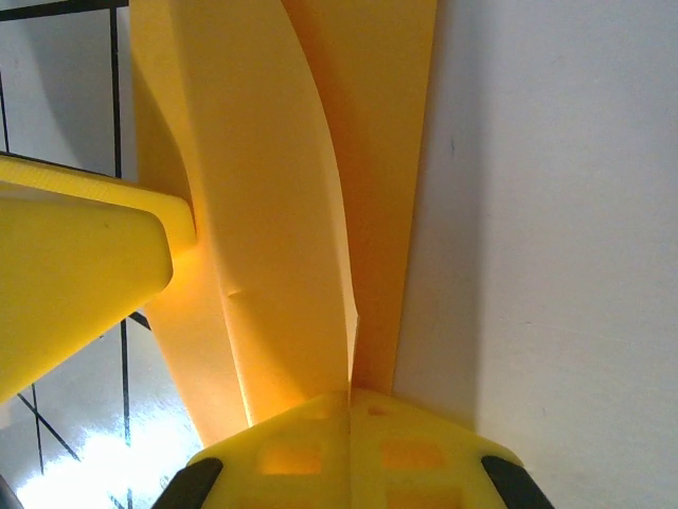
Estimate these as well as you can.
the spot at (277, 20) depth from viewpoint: 8.4 cm
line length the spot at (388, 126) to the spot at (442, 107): 1.1 cm
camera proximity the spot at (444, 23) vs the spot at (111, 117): the spot at (444, 23)
